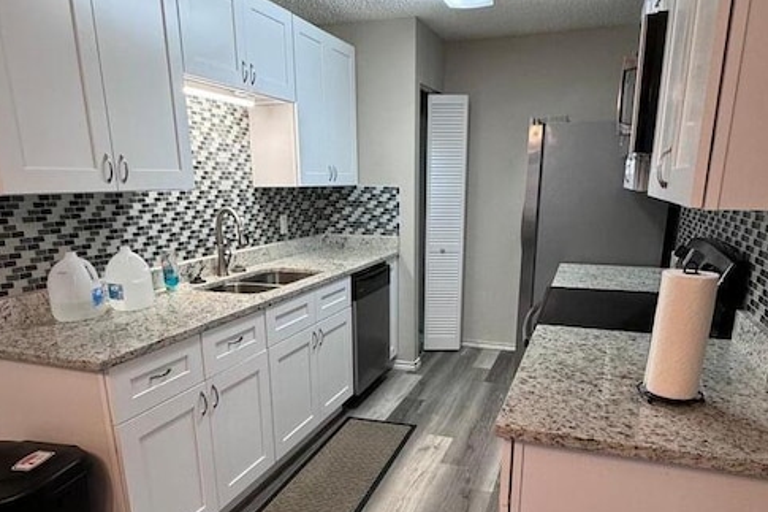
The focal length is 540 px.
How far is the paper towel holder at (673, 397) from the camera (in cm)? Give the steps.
Opposite edges: (637, 389), (705, 400)
Actual size: about 17.0 cm
Size in pixels = sqrt((705 - 637)^2 + (400 - 389)^2) = 69 px
Distance from the camera = focal length * actual size / size in pixels = 540 * 17.0 / 69 = 133.0 cm
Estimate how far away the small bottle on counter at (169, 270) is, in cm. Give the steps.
Opposite edges: (167, 250), (172, 290)
Actual size: about 19.8 cm
Size in pixels = sqrt((172 - 167)^2 + (290 - 250)^2) = 40 px
Distance from the camera = focal length * actual size / size in pixels = 540 * 19.8 / 40 = 267.3 cm
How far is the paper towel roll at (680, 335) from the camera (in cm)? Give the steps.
Opposite edges: (691, 271), (668, 402)
Actual size: about 31.1 cm
Size in pixels = sqrt((691 - 668)^2 + (402 - 271)^2) = 133 px
Distance from the camera = focal length * actual size / size in pixels = 540 * 31.1 / 133 = 126.3 cm
